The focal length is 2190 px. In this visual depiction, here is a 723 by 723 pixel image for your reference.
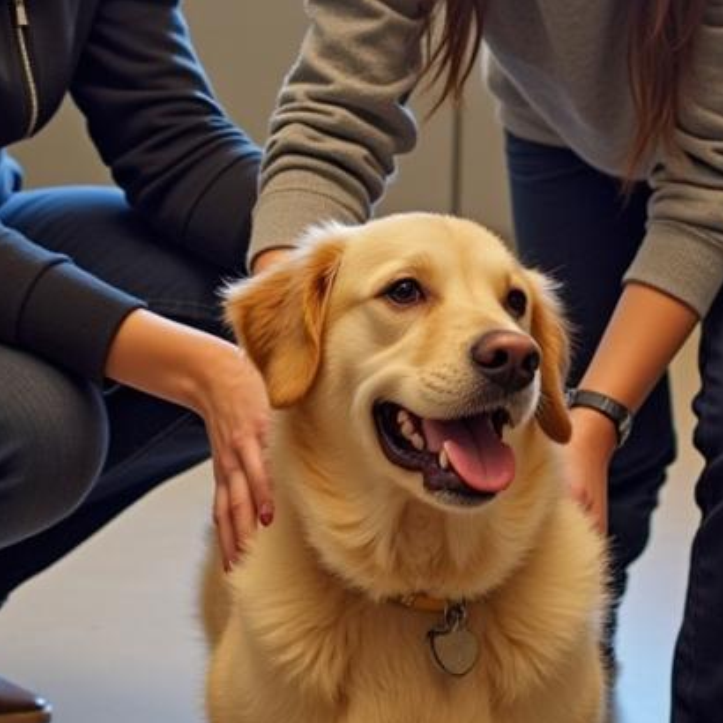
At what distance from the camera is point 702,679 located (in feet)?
5.83

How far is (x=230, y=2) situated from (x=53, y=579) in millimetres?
1954

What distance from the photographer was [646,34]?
1.77 metres

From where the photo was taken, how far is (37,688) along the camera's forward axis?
2351mm

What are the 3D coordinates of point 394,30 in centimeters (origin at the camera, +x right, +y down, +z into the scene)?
(3, -28, 183)

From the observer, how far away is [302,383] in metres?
1.48

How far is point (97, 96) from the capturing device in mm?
2159

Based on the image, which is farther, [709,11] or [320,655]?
[709,11]

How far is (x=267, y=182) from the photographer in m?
1.79

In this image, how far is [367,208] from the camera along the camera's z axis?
1817mm

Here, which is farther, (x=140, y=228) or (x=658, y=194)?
(x=140, y=228)

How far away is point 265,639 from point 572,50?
609 mm

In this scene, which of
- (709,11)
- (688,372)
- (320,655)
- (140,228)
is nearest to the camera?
(320,655)

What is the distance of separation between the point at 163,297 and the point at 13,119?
0.22 meters

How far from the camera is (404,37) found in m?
1.85

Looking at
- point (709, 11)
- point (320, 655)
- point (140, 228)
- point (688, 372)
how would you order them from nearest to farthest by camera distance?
point (320, 655)
point (709, 11)
point (140, 228)
point (688, 372)

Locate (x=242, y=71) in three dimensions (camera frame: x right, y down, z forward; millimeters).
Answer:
(-242, -590, 4427)

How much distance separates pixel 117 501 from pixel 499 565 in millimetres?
684

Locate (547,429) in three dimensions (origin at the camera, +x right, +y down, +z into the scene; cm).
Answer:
(13, 5, 153)

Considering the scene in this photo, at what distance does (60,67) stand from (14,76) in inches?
3.0

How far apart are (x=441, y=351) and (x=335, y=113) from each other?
46cm

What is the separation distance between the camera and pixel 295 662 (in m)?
1.52

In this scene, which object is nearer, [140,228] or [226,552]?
[226,552]
